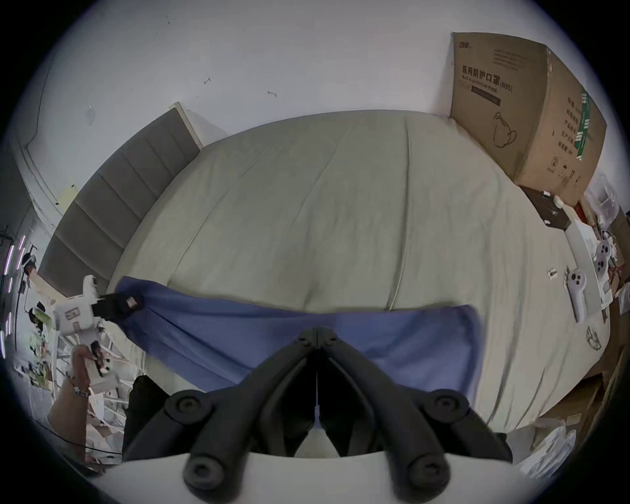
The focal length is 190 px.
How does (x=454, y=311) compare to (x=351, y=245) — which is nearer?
(x=454, y=311)

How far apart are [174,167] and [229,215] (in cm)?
77.6

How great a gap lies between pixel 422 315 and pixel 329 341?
200 millimetres

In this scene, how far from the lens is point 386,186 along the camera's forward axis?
0.379 meters

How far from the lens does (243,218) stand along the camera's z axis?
41.6 centimetres

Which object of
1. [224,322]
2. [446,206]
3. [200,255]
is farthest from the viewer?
[200,255]

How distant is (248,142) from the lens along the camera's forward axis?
73.2cm

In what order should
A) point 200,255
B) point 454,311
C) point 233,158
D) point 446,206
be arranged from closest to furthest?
point 454,311 → point 446,206 → point 200,255 → point 233,158

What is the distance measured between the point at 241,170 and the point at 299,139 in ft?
0.806

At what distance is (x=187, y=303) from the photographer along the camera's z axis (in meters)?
0.304

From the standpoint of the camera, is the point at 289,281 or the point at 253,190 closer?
the point at 289,281

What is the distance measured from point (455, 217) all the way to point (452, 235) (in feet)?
0.171

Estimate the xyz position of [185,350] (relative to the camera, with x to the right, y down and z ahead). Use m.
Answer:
(-0.223, 0.169, 0.242)

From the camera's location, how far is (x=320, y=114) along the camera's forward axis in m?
0.783

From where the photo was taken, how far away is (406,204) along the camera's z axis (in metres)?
0.341

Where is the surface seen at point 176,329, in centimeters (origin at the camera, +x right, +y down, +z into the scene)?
(-26.1, 14.6, 26.8)

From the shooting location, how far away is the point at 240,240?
0.378 m

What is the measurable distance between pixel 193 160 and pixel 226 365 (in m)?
1.102

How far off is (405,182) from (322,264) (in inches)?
10.84

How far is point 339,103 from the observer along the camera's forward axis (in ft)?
2.451

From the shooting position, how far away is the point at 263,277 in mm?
316

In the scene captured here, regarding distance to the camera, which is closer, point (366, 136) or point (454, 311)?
point (454, 311)

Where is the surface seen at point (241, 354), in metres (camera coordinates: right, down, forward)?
(-0.107, 0.150, 0.233)
